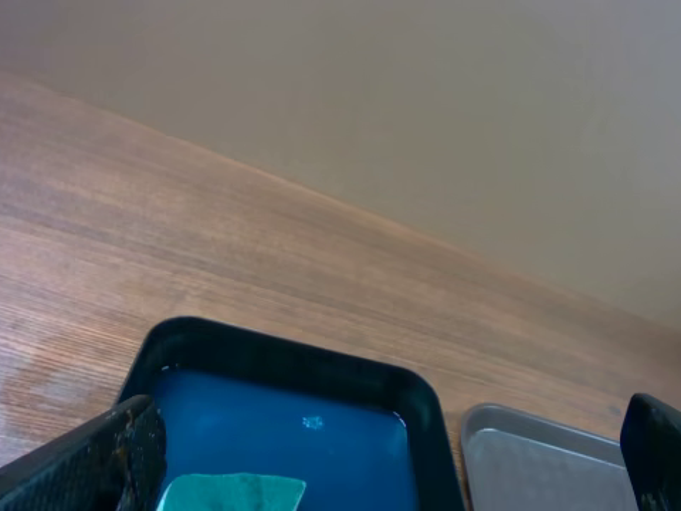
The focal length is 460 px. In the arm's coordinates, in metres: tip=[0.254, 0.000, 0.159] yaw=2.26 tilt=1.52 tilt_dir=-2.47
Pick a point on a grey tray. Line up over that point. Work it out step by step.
Grey tray: pixel (542, 466)
Spot straight below the gripper: below the picture
Offset right in the picture ≈ 0.209 m
Offset up in the picture ≈ 0.170 m
Picture right, in the arm's axes = (cos(yaw), sin(yaw)) = (cos(2.26), sin(2.26)) = (-0.636, 0.772)
Picture up, in the arm's axes = (-sin(yaw), cos(yaw)) = (-0.772, -0.636)
Move = offset right × picture right + offset up × picture up = 0.209 × (-0.636, 0.772) + 0.170 × (-0.772, -0.636) = (-0.264, 0.053) m
New position = tip + move = (0.254, 0.000) + (-0.264, 0.053) = (-0.010, 0.053) m
Distance to move = √((-0.264)² + 0.053²) = 0.269 m
Lined up before the move (within 0.02 m)? 0.269 ≥ 0.02, so no
